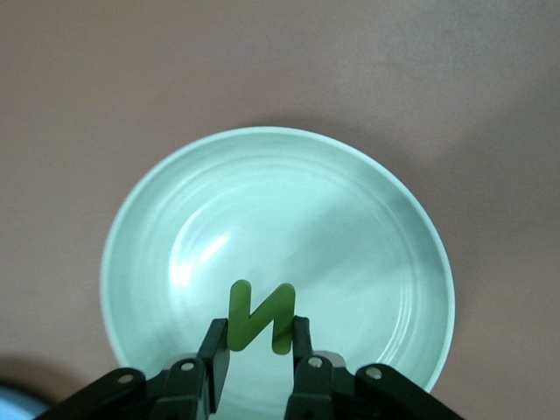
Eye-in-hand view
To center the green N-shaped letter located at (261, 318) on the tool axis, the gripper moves 0.1 cm to the right and 1.5 cm up.
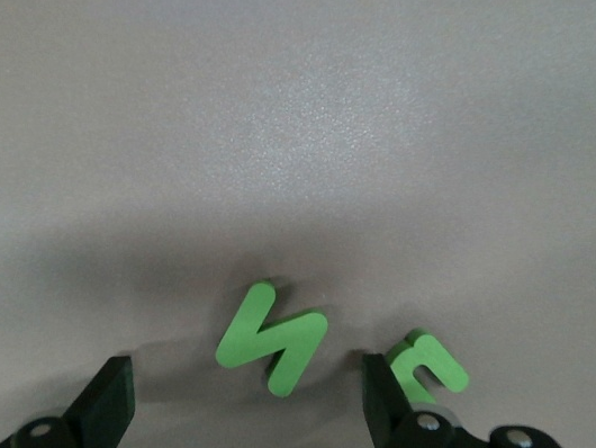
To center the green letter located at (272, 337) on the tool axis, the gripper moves 0.9 cm to the right and 1.9 cm up.
